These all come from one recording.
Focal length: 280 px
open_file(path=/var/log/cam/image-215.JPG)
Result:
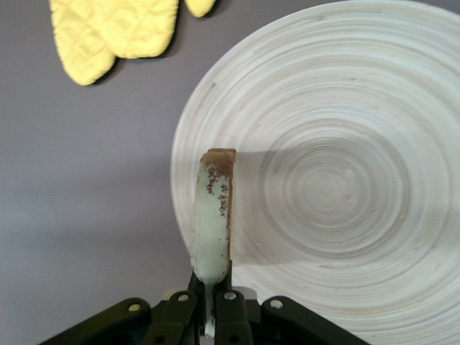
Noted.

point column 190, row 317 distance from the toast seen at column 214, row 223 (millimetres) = 42
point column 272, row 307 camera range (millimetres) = 108
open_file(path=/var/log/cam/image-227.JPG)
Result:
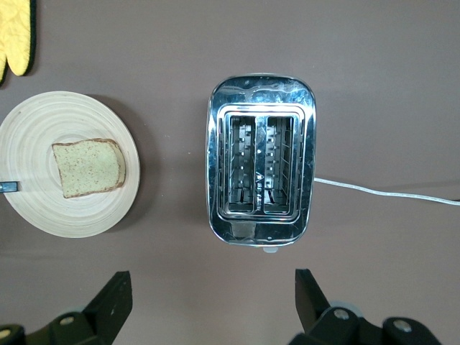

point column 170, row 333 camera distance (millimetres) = 654
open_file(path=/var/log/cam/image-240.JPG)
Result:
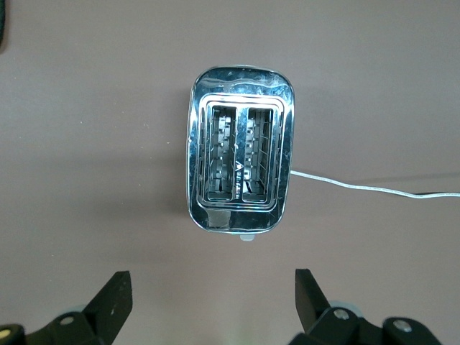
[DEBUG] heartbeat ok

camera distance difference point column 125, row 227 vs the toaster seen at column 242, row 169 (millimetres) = 196
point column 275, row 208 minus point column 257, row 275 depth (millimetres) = -213
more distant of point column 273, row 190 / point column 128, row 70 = point column 128, row 70
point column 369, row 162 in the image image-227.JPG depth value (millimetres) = 559
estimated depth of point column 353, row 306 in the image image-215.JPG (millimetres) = 254
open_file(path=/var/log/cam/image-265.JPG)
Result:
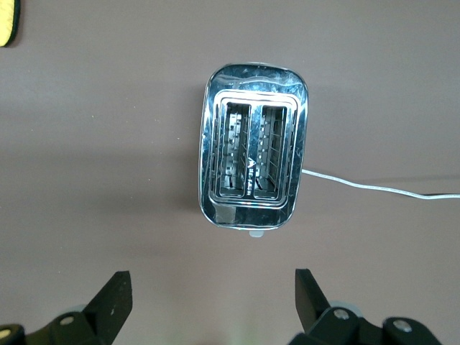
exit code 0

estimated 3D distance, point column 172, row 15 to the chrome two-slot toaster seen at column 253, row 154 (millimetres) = 342
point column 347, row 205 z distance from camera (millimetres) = 617
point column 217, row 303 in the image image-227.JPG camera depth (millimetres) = 633
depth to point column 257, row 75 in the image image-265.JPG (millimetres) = 390
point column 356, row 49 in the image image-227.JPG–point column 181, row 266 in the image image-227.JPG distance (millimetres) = 576
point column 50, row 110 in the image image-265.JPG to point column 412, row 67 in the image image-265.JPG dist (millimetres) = 749
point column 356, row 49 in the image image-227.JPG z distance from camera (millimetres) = 526
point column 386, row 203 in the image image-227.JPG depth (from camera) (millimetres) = 571
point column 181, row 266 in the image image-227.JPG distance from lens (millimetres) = 624
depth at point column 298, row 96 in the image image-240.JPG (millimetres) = 569
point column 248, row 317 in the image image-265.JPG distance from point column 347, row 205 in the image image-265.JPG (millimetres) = 356
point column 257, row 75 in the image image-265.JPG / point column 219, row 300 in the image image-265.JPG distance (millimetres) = 519
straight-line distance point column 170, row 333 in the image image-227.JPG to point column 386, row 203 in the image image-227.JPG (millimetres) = 569
